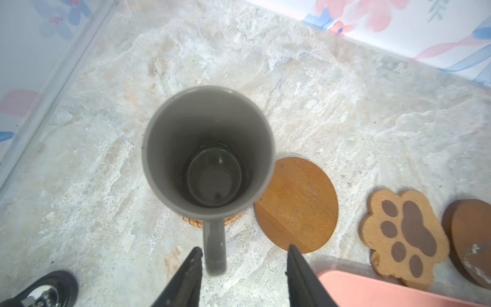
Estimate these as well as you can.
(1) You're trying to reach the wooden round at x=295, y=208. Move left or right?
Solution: right
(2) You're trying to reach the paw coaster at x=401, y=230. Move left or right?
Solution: right
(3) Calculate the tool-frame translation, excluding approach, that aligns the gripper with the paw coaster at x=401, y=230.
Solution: right 20.9 cm, down 9.5 cm
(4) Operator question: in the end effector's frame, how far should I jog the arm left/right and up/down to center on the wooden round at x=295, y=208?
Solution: right 6.6 cm, down 6.1 cm
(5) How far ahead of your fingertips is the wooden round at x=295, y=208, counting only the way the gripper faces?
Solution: around 10.0 cm
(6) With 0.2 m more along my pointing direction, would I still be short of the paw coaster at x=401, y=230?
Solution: no
